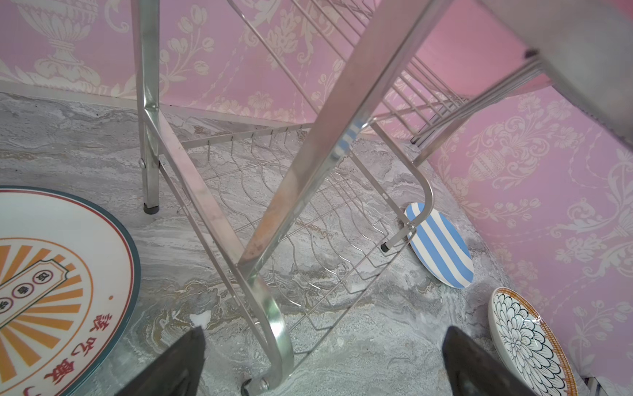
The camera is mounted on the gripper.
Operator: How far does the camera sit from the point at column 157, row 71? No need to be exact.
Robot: It's roughly 8 inches from the lens.
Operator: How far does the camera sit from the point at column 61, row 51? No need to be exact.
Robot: It's roughly 13 inches from the lens.
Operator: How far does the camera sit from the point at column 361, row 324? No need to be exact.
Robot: It's roughly 14 inches from the lens.
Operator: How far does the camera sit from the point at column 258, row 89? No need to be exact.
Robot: It's roughly 19 inches from the lens.
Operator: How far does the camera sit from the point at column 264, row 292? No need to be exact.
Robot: It's roughly 6 inches from the lens.
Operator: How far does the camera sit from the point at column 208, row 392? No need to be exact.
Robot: It's roughly 9 inches from the lens.
